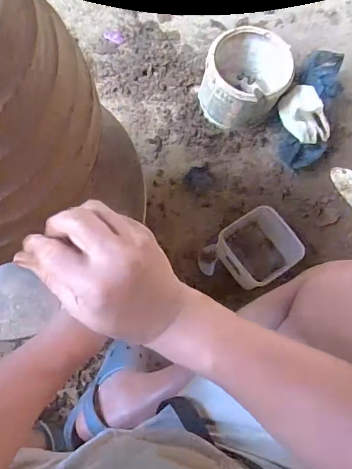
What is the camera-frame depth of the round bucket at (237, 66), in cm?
85.8
